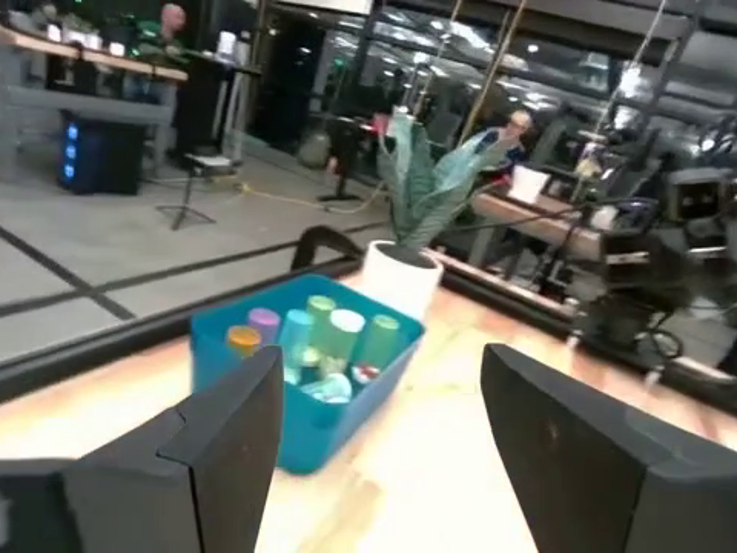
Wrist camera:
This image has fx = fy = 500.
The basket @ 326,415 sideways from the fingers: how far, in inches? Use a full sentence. Taken left-right from the claw, the basket @ 326,415 is located 0.8 inches left.
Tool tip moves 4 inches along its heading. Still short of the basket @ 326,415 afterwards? yes
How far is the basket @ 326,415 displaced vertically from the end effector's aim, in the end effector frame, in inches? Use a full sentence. In the gripper frame, the vertical correction needed to align with the basket @ 326,415 is 4.9 inches down.
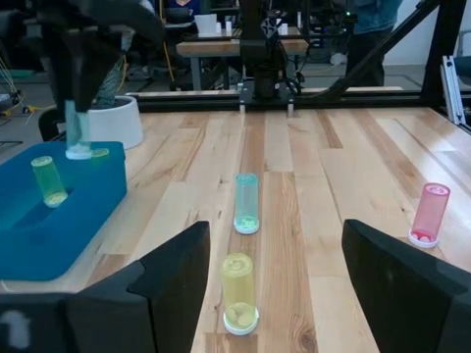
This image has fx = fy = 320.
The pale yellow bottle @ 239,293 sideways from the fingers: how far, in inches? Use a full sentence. Taken left-right from the claw, the pale yellow bottle @ 239,293 is located 0.7 inches left.
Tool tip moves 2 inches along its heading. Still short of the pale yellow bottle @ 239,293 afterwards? yes
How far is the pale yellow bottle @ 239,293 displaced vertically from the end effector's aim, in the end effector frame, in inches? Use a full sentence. In the gripper frame, the vertical correction needed to align with the pale yellow bottle @ 239,293 is 3.8 inches down.
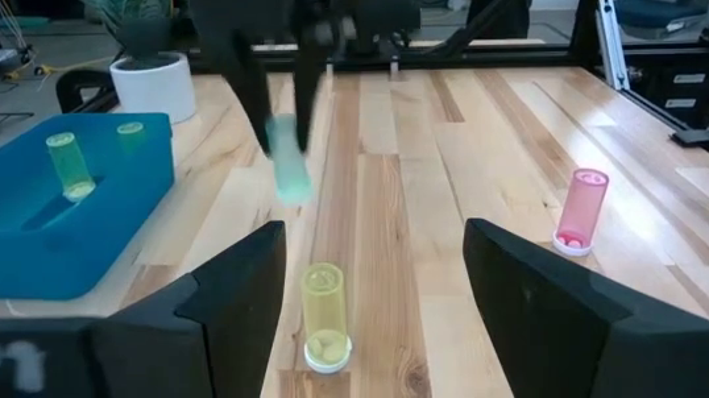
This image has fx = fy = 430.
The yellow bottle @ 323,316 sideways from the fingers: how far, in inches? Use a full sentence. Taken left-right from the claw, the yellow bottle @ 323,316 is located 0.8 inches left.
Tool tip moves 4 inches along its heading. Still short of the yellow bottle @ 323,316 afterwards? no
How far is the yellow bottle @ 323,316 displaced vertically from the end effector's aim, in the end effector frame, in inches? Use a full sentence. In the gripper frame, the vertical correction needed to align with the yellow bottle @ 323,316 is 3.8 inches down.
